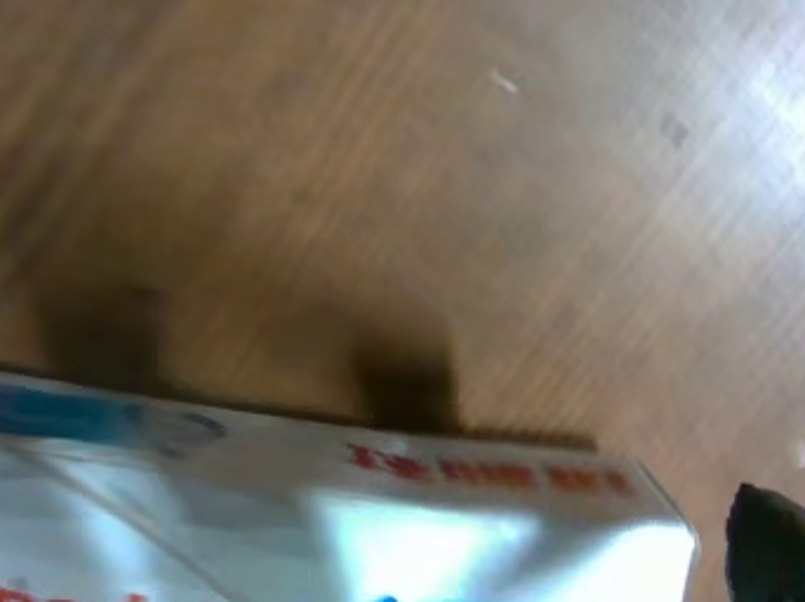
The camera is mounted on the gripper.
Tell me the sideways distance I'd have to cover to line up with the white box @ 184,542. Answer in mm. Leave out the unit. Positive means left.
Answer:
16
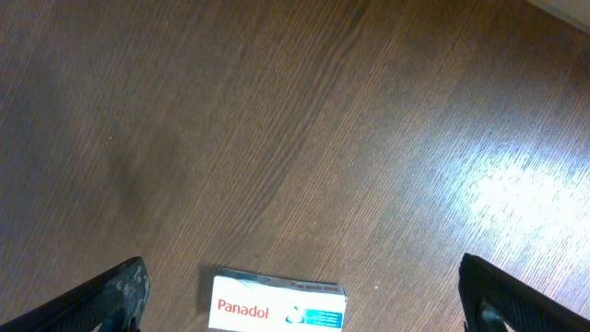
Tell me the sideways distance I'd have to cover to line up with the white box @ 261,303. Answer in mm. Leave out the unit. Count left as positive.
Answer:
29
